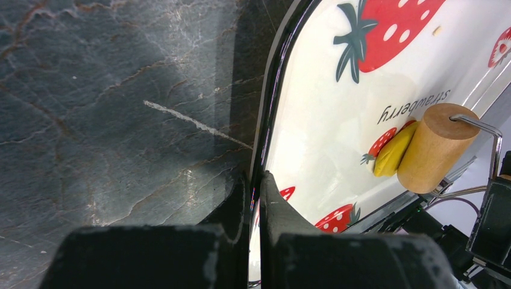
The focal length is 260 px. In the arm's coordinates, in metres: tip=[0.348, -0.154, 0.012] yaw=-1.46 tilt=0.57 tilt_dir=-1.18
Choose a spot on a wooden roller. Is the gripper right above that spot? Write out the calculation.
Wooden roller: pixel (434, 147)
Going straight down, the gripper lands at: (251, 171)
Offset right in the picture ≈ 0.162 m
Offset up in the picture ≈ -0.035 m, after correcting for the viewing angle (in raw pixels, the point is above the landing spot)
Picture right, in the arm's axes = (cos(yaw), sin(yaw)) = (cos(-1.46), sin(-1.46)) = (0.111, -0.994)
Picture up, in the arm's axes = (-sin(yaw), cos(yaw)) = (0.994, 0.111)
Move = offset right × picture right + offset up × picture up = 0.162 × (0.111, -0.994) + (-0.035) × (0.994, 0.111) = (-0.017, -0.165) m
New position = tip + move = (0.348, -0.154) + (-0.017, -0.165) = (0.331, -0.319) m
Length of the move = √((-0.017)² + (-0.165)²) = 0.166 m
Lined up (within 0.02 m)? 0.166 ≥ 0.02, so no
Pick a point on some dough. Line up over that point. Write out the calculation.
Dough: pixel (392, 156)
Going straight down, the gripper lands at: (251, 171)
Offset right in the picture ≈ 0.152 m
Offset up in the picture ≈ -0.061 m, after correcting for the viewing angle (in raw pixels, the point is above the landing spot)
Picture right, in the arm's axes = (cos(yaw), sin(yaw)) = (cos(-1.46), sin(-1.46)) = (0.111, -0.994)
Picture up, in the arm's axes = (-sin(yaw), cos(yaw)) = (0.994, 0.111)
Move = offset right × picture right + offset up × picture up = 0.152 × (0.111, -0.994) + (-0.061) × (0.994, 0.111) = (-0.044, -0.158) m
New position = tip + move = (0.348, -0.154) + (-0.044, -0.158) = (0.304, -0.312) m
Length of the move = √((-0.044)² + (-0.158)²) = 0.164 m
Lined up before moving (within 0.02 m)? 0.164 ≥ 0.02, so no
